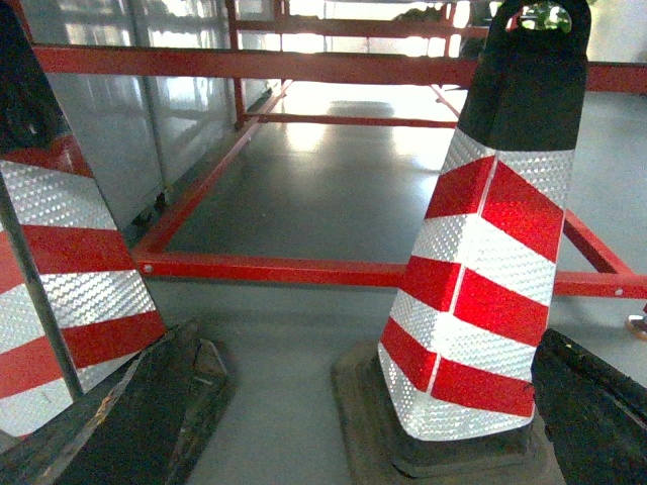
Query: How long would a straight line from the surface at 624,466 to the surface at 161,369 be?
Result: 3.4 inches
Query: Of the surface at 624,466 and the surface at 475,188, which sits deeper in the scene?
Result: the surface at 475,188
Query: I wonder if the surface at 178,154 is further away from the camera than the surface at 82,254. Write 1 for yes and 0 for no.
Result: 1
